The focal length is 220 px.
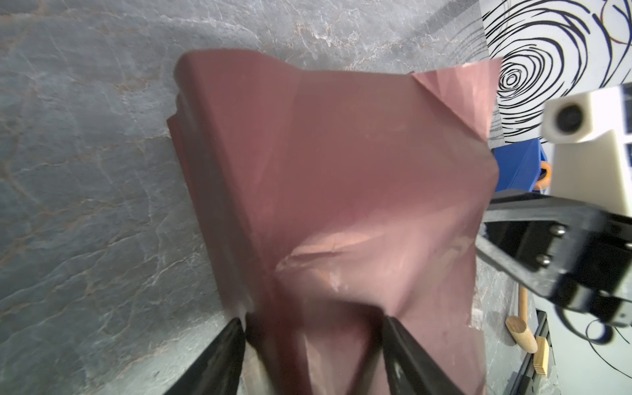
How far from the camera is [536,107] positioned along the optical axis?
0.492 meters

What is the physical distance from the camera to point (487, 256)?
16.1cm

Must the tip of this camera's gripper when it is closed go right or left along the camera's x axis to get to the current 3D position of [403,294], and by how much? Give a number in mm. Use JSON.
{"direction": "right", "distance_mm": 40}

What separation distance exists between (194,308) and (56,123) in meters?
0.103

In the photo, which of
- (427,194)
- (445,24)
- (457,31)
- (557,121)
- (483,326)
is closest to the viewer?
(427,194)

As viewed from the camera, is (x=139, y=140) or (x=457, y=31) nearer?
(x=139, y=140)

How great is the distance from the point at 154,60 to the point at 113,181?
6.7 centimetres

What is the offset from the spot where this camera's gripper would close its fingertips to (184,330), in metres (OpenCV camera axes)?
(-0.069, 0.014, 0.022)

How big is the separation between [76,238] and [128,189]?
2.8 centimetres

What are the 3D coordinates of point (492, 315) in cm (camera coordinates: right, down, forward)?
(28.4, 17.1, 35.0)

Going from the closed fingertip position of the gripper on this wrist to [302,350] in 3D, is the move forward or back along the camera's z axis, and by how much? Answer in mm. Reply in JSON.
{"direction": "back", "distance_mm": 20}

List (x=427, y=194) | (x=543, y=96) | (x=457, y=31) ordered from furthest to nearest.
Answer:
(x=543, y=96), (x=457, y=31), (x=427, y=194)

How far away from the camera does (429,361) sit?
2.72 inches

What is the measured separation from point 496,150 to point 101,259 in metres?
0.554

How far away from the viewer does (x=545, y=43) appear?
18.36 inches

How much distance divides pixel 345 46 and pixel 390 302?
8.61 inches

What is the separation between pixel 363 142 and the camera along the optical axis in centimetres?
9.1

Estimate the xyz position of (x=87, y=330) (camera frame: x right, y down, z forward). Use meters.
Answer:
(-0.100, 0.054, 0.097)

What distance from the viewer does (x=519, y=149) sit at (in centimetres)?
38.4

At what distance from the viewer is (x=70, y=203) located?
98mm

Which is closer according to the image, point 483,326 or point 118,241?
point 118,241

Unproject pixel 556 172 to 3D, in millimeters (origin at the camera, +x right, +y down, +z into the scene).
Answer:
(189, -20, 172)

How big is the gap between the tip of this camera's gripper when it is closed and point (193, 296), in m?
0.071

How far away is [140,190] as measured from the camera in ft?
0.371

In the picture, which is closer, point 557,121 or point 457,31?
point 557,121

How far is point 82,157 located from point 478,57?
617 mm

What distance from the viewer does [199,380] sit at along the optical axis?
6.2cm
